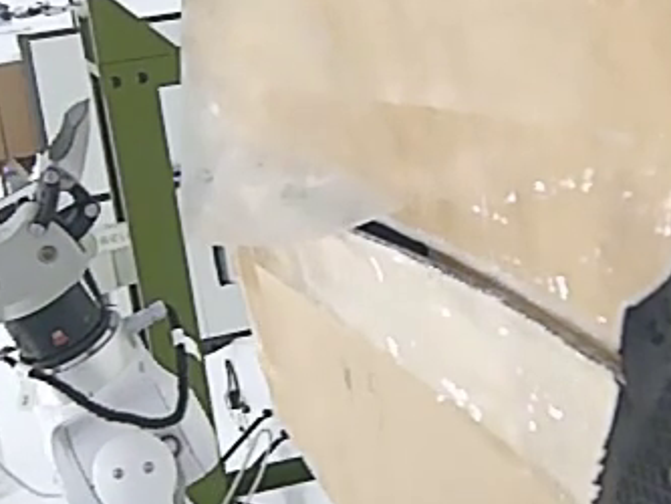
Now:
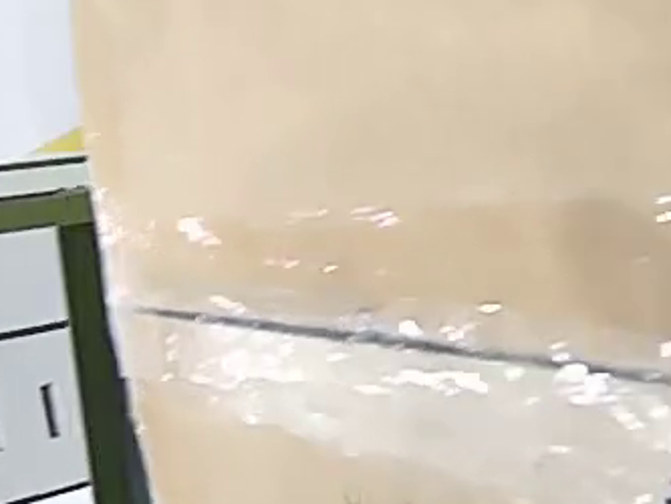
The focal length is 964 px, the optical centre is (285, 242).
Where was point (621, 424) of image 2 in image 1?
[454, 345]
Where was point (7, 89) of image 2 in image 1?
out of view
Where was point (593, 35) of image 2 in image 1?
out of view
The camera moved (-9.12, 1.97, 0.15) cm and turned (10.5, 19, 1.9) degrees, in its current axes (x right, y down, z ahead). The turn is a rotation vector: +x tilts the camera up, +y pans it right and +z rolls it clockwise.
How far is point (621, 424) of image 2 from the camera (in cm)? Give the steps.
Match in image 1: (454, 345)
Lens distortion: too large to triangulate
Depth ~ 17.9 cm
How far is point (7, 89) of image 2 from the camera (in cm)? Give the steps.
Match in image 1: out of view, so can't triangulate
Depth ~ 270.0 cm
